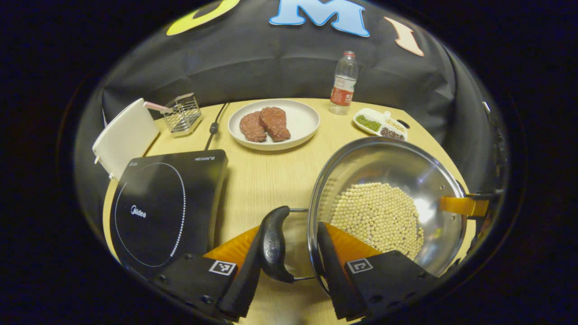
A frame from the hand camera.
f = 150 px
the bench at <266, 176> depth: 9.7 inches
measured depth of pixel <268, 62>: 14.3 inches
pixel <220, 148> camera distance: 11.7 inches
estimated 3D distance, the bench at <266, 176> to pixel <380, 75>: 23.7 inches
pixel <225, 213> depth from viewpoint: 7.7 inches
pixel <380, 75> depth (from camera): 14.8 inches
nearest pick (pixel <391, 93>, pixel <182, 167>): pixel <182, 167>
